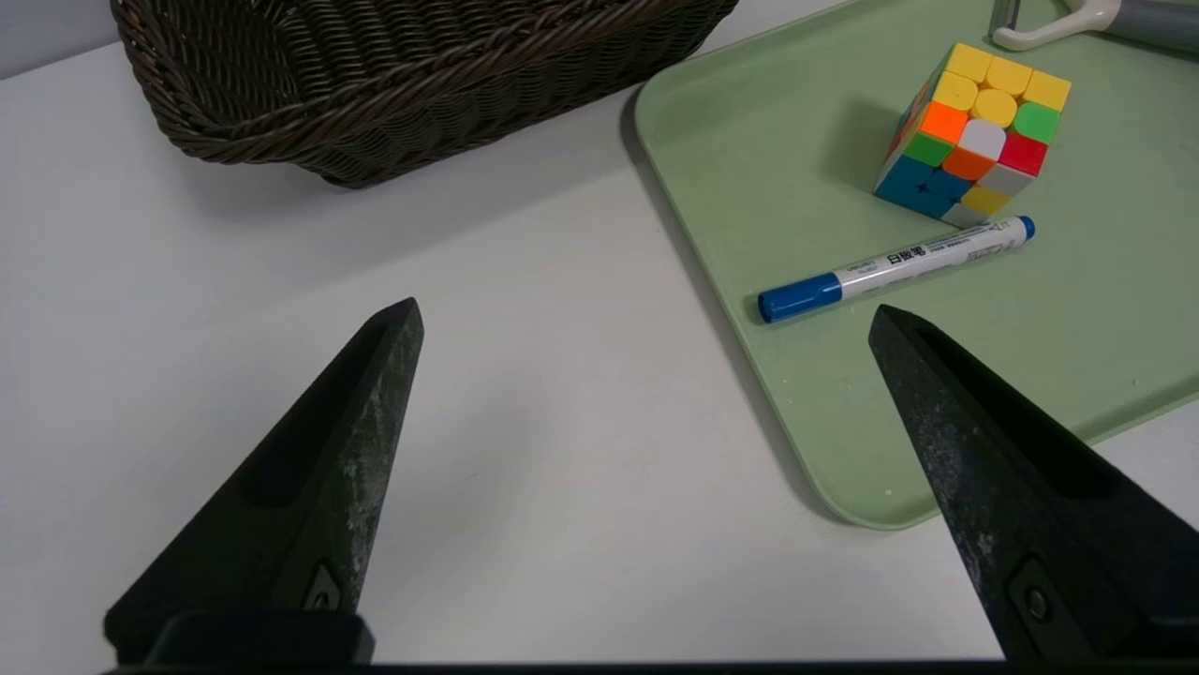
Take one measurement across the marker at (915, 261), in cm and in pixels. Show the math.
Actual span ≈ 14.6 cm
Opposite edges: (759, 309), (1034, 225)
Span in the image = √((1034 − 759)² + (309 − 225)²) = 288 px
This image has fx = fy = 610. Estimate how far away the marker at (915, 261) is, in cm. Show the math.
Distance from the camera = focal length × actual span / span in the image = 610 × 14.6 / 288 = 30.9 cm
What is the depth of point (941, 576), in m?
0.270
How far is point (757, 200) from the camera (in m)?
0.328
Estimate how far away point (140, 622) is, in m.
0.061
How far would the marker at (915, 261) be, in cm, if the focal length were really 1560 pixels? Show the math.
Distance from the camera = focal length × actual span / span in the image = 1560 × 14.6 / 288 = 79.1 cm
